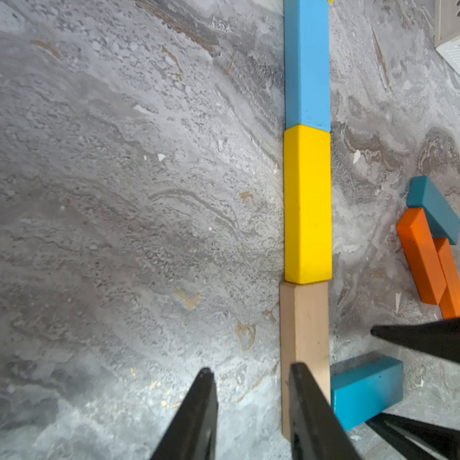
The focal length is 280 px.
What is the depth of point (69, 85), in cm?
11.2
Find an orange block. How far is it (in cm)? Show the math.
Position in the image: (414, 234)
Edge pixels: (407, 210), (437, 304)
Span in the image = √((437 − 407)² + (304 − 210)²) = 99 px
Physical span ≈ 8.9 cm
Distance = focal length × physical span / span in the image = 280 × 8.9 / 99 = 25.2 cm
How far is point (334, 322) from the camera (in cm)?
19.9
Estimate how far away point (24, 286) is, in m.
0.102
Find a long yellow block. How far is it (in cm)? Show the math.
Position in the image: (308, 142)
Edge pixels: (307, 126), (308, 282)
Span in the image = √((308 − 307)² + (282 − 126)²) = 156 px
Physical span ≈ 8.8 cm
Distance = focal length × physical span / span in the image = 280 × 8.8 / 156 = 15.8 cm
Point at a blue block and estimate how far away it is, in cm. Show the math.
Position in the image: (308, 94)
Edge pixels: (284, 56), (328, 55)
Span in the image = √((328 − 284)² + (56 − 55)²) = 44 px
Physical span ≈ 2.9 cm
Distance = focal length × physical span / span in the image = 280 × 2.9 / 44 = 18.5 cm
